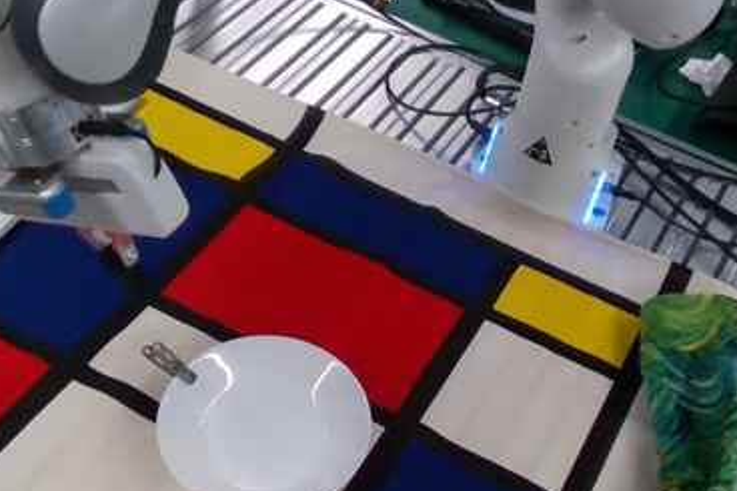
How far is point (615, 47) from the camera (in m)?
0.962
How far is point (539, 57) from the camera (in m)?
0.976
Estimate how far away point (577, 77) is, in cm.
95.8
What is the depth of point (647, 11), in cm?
82.4
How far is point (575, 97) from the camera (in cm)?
97.6
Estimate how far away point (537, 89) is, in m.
0.997
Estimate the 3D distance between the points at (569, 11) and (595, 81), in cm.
7.7
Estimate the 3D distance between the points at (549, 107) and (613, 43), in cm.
9.3
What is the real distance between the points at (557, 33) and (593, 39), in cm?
3.9
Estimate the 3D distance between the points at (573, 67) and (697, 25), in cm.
14.7
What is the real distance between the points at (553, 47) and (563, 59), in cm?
1.7
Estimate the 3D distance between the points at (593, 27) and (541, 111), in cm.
10.3
